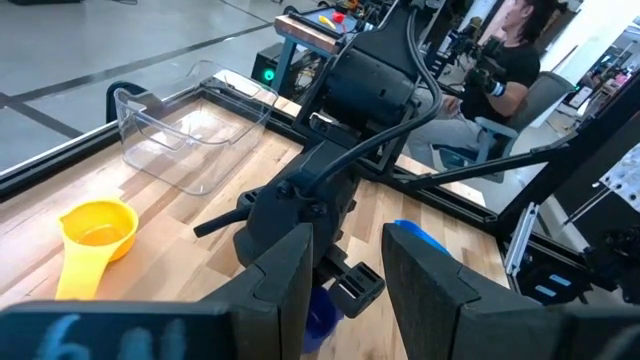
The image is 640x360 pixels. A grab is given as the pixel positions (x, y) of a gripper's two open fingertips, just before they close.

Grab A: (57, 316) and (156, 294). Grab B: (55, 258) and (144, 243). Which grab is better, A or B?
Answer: B

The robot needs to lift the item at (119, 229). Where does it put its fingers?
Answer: [[52, 263], [146, 248]]

